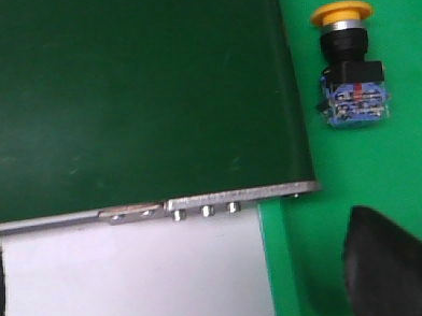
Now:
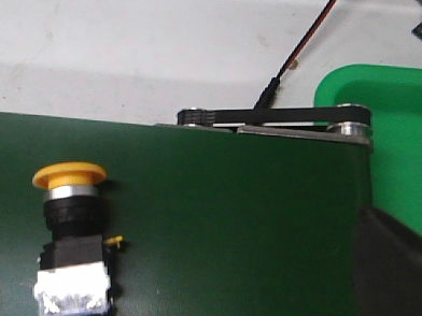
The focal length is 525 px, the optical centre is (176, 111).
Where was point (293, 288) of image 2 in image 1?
[212, 69]
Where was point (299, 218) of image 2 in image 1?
[207, 5]
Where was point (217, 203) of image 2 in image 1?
[125, 9]
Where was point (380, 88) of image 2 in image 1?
out of view
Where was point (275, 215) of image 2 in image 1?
[183, 7]
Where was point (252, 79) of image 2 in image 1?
out of view
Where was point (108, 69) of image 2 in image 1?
out of view
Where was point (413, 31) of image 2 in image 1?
out of view
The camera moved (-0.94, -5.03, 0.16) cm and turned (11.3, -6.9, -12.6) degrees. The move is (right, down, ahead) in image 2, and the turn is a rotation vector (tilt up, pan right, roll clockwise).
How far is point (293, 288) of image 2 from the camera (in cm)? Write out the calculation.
Match in image 1: (212, 69)
Lens distortion: small
Corrected for the turn = (212, 69) rotated by (-11.3, 6.9, 12.6) degrees = (273, 189)
Disparity in y = 189 − 288 = -99 px
Pixels from centre = 189 − 111 = 78 px
Depth = (focal length × move down − pixels from centre × move ahead) ÷ disparity = (525 × (-5.03) − 78 × 0.16) ÷ (-99) = (-2640.75 − 12.48) ÷ (-99) = -2653.23 ÷ (-99) = 26.8 cm
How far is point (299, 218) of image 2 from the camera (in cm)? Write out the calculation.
Match in image 1: (207, 5)
Lens distortion: small
Corrected for the turn = (207, 5) rotated by (-11.3, 6.9, 12.6) degrees = (281, 125)
Disparity in y = 125 − 218 = -93 px
Pixels from centre = 125 − 111 = 14 px
Depth = (focal length × move down − pixels from centre × move ahead) ÷ disparity = (525 × (-5.03) − 14 × 0.16) ÷ (-93) = (-2640.75 − 2.24) ÷ (-93) = -2642.99 ÷ (-93) = 28.4 cm
